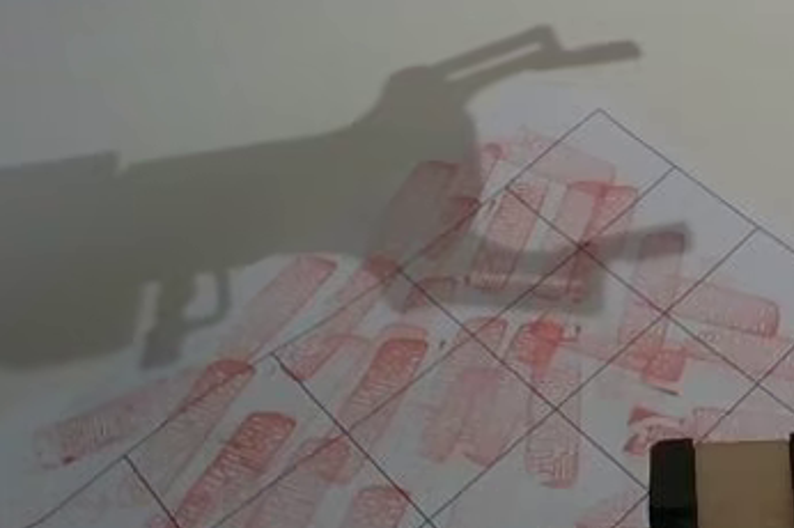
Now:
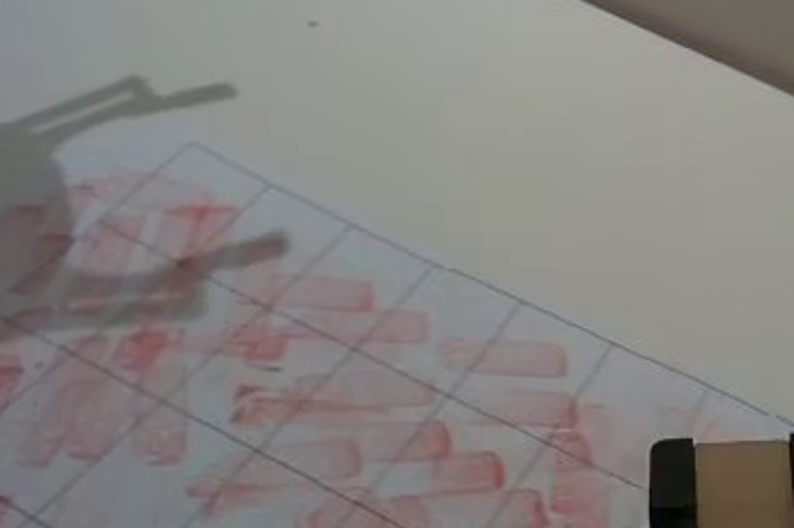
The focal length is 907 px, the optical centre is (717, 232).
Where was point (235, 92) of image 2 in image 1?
[639, 53]
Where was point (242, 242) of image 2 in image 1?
[642, 230]
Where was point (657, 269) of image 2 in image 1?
out of view
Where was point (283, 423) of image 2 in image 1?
hidden
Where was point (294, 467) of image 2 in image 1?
hidden
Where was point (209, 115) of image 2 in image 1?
[615, 78]
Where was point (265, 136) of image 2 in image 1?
[670, 108]
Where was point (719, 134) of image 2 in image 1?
out of view
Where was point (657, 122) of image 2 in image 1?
out of view
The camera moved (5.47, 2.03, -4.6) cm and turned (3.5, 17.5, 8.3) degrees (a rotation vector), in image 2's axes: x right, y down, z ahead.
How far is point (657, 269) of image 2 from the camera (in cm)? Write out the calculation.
Match in image 1: out of view, so can't triangulate
Depth by eye ≈ 29.9 cm
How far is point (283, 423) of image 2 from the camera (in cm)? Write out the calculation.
Match in image 1: hidden, so can't triangulate
Depth by eye ≈ 24.5 cm
